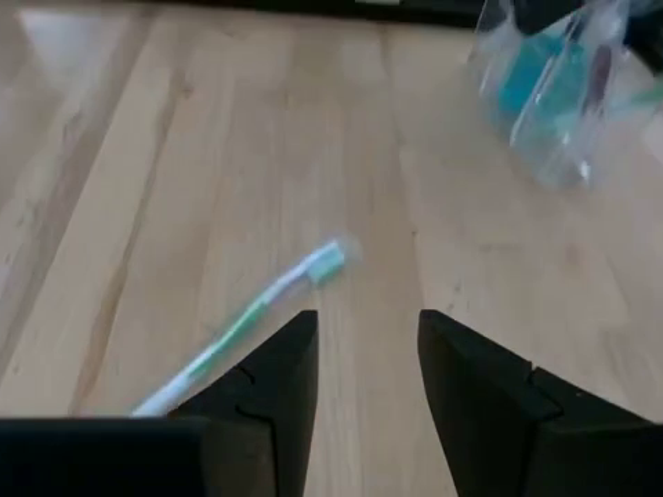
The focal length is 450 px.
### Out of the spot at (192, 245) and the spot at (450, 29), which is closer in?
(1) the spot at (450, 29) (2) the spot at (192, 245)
2

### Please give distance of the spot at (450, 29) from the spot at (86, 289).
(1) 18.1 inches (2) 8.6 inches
1

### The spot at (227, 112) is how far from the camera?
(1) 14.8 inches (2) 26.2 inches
1

